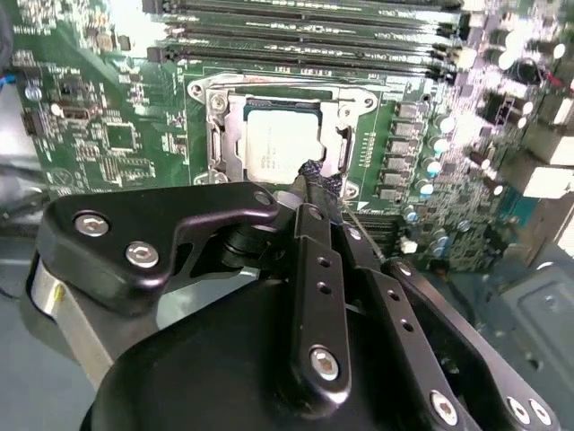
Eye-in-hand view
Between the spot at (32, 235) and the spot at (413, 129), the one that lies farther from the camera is the spot at (32, 235).
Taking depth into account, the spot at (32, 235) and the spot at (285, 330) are 0.262 meters apart.
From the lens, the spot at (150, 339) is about 0.062 meters away.
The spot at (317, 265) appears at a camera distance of 0.090 meters.
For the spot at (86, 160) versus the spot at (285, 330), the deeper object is the spot at (86, 160).
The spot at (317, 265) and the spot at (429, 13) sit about 0.151 meters from each other.
